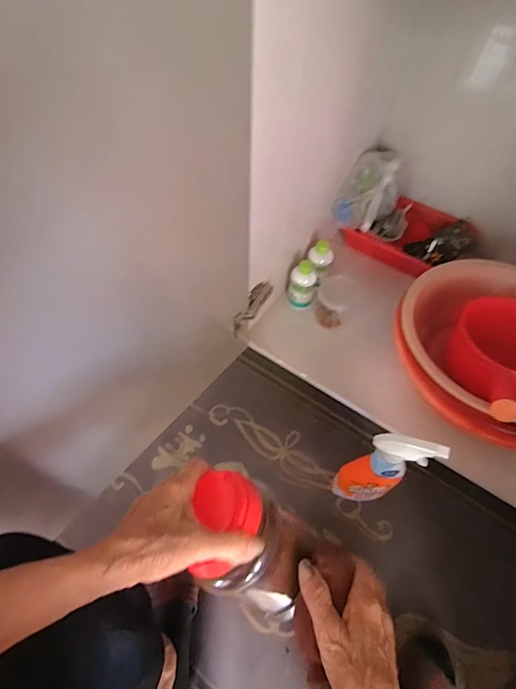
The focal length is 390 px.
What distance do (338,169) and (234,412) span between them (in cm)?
54.9

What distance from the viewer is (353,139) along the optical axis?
2.616ft

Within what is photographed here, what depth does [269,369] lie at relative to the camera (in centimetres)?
84.4

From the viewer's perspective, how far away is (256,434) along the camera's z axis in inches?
31.59

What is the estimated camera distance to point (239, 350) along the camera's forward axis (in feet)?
2.674

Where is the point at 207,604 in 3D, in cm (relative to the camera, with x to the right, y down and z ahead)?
(-8.0, 41.3, 62.5)

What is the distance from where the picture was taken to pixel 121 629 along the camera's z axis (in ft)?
1.375

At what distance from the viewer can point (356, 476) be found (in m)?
0.655

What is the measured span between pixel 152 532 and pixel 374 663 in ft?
0.625

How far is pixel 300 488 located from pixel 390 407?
10.94 inches

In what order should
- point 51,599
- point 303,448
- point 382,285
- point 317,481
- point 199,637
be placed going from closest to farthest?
1. point 51,599
2. point 199,637
3. point 317,481
4. point 303,448
5. point 382,285

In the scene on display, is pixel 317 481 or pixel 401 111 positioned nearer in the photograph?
pixel 317 481

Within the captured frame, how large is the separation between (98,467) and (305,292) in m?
0.504

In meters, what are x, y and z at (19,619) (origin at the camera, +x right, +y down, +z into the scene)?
(-0.155, 0.179, 0.255)

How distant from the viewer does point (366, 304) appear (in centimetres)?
95.2

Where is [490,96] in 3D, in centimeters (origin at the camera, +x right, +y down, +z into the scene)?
(47.5, -50.7, 80.1)

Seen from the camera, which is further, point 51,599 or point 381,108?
point 381,108

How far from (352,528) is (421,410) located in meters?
0.290

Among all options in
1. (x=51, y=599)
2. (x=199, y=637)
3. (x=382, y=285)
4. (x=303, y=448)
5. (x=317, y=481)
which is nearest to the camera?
(x=51, y=599)

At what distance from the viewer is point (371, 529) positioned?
0.703m

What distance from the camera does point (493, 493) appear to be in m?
0.706

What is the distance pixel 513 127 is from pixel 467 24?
8.44 inches

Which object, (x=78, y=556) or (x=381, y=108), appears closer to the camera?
(x=78, y=556)
